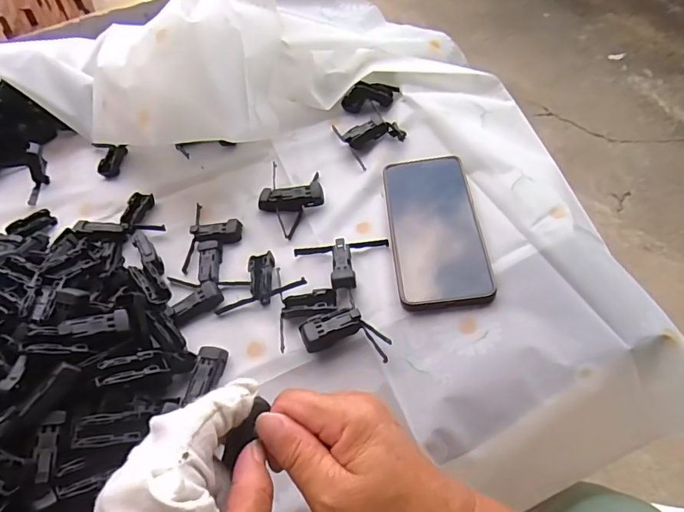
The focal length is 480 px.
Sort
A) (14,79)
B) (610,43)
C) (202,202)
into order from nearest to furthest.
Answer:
(202,202) → (14,79) → (610,43)

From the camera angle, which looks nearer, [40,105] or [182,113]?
[182,113]

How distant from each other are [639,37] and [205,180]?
1.574 meters

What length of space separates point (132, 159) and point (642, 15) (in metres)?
1.719

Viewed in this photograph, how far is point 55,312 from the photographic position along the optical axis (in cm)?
36.0

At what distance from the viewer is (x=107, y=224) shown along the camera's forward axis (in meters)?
0.469

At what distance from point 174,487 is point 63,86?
0.545 m

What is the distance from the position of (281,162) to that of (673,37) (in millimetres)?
1580

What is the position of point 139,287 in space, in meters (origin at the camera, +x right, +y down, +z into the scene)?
(-0.174, 0.027, 0.408)

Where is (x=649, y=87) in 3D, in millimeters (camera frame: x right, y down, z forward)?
(891, -487, 1376)

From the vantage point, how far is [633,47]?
57.59 inches

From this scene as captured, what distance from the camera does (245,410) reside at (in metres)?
0.244

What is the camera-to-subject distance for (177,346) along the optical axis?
383 mm

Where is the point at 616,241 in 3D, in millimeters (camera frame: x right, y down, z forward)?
(606, -33, 1051)

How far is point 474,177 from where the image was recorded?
0.461m

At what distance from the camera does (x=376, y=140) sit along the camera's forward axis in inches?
19.95

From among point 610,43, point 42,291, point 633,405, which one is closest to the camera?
point 633,405

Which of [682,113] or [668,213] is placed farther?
[682,113]

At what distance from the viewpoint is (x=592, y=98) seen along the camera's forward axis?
1.262 meters

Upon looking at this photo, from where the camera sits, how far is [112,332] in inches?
13.96

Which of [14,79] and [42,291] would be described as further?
[14,79]

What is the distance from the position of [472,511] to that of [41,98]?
62.2 centimetres

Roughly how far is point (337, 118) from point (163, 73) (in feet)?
0.635
